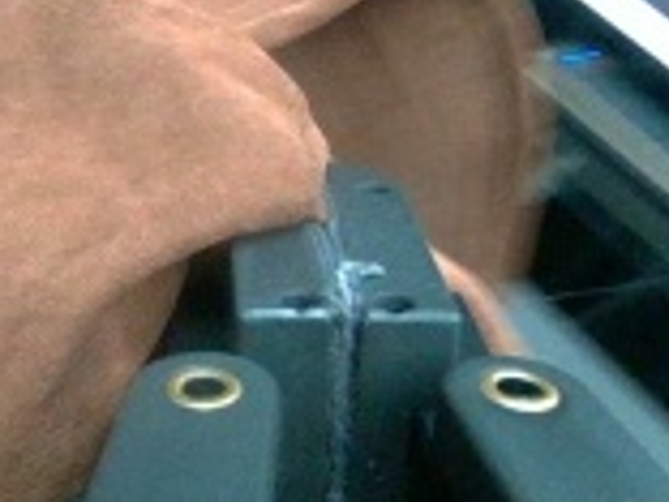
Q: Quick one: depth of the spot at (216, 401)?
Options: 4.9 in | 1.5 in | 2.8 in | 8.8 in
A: 2.8 in
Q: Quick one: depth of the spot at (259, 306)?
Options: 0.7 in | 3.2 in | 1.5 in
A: 3.2 in
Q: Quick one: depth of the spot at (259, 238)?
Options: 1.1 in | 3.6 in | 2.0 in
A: 3.6 in
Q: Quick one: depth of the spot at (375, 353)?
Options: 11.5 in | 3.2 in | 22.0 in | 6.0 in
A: 3.2 in
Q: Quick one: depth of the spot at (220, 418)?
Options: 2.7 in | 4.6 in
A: 2.7 in
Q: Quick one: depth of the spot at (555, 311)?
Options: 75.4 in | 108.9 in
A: 75.4 in
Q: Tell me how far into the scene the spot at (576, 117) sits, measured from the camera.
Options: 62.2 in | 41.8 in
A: 41.8 in
